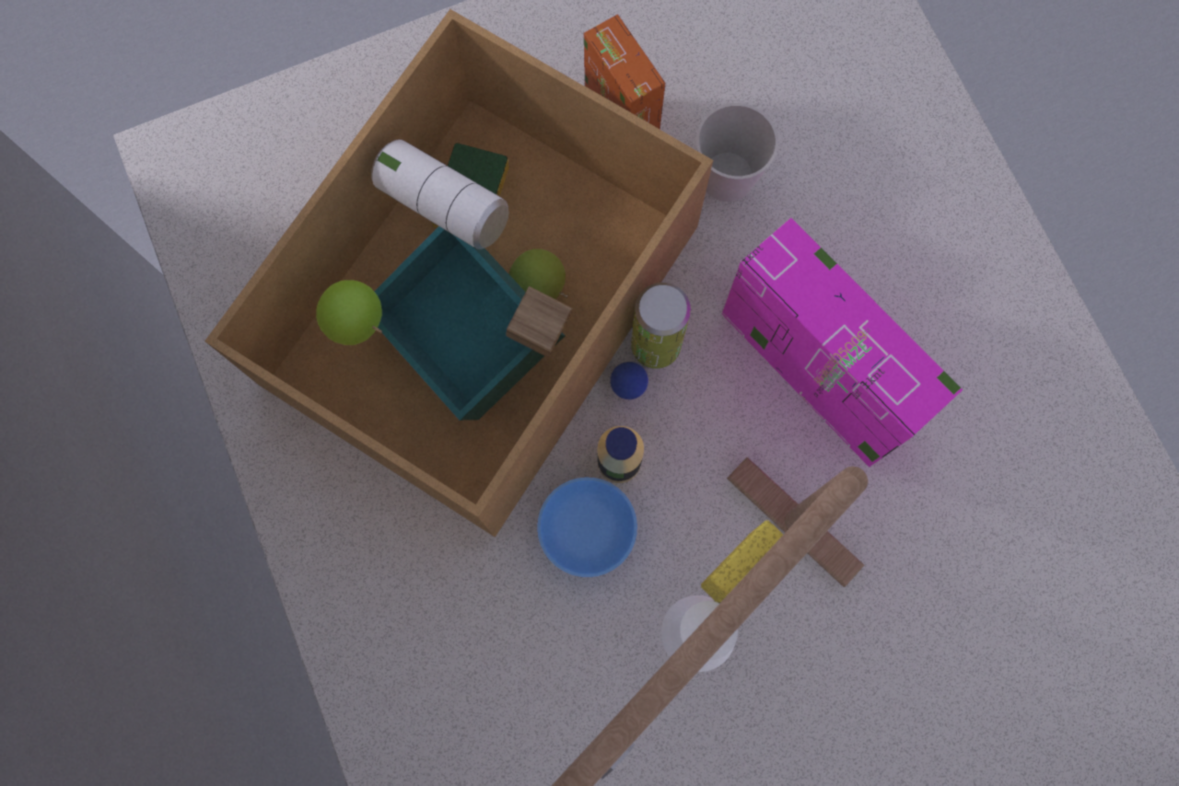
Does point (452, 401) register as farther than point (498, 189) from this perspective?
No

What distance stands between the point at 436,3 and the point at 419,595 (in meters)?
1.519

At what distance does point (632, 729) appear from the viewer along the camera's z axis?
2.757 ft

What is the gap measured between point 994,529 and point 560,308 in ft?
1.653

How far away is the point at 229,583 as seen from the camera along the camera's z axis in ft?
4.393

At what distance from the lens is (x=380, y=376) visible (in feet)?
3.926

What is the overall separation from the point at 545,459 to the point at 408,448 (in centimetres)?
14.3

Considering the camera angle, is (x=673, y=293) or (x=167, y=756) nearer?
(x=167, y=756)

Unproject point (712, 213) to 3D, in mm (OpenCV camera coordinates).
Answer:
(134, -196, 1240)

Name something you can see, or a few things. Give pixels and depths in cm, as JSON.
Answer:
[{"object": "bin", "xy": [456, 323], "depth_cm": 117.4}, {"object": "bottle", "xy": [620, 454], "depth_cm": 107.0}]

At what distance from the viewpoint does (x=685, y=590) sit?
114.7 cm

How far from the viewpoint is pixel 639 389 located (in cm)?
116.3

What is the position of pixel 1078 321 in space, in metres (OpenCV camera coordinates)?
(0.521, -0.076, 1.209)

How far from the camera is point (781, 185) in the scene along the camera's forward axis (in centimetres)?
124.7

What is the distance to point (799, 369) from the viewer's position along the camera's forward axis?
1135 mm

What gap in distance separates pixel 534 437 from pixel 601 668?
0.858ft

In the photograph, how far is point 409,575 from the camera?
1152 mm

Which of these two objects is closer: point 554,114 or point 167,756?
point 167,756
